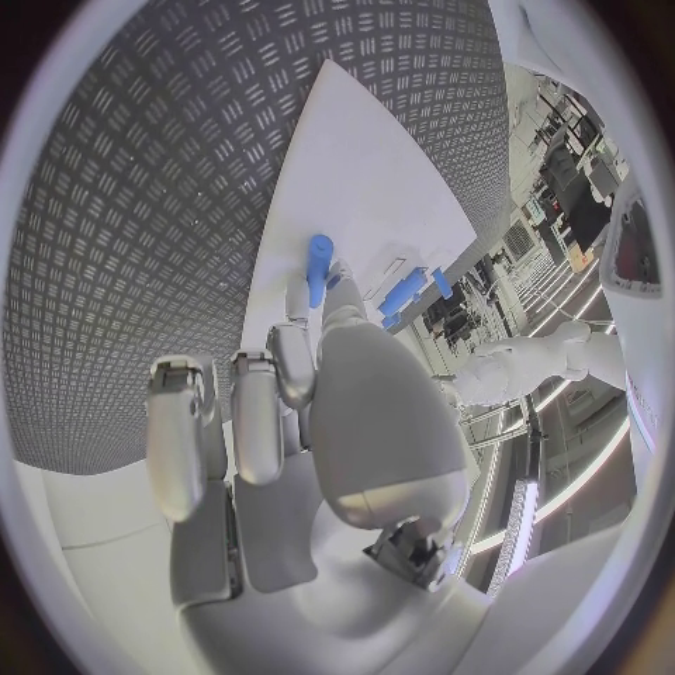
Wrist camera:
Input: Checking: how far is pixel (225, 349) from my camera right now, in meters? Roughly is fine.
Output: 0.16 m.
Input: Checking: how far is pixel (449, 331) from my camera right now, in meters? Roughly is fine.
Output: 1.83 m.
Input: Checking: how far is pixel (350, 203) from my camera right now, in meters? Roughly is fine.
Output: 0.10 m.
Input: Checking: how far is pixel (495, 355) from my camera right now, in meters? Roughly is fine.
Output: 0.31 m.
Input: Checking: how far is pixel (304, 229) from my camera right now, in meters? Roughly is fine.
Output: 0.10 m.
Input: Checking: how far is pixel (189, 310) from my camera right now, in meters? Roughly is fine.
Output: 0.10 m.
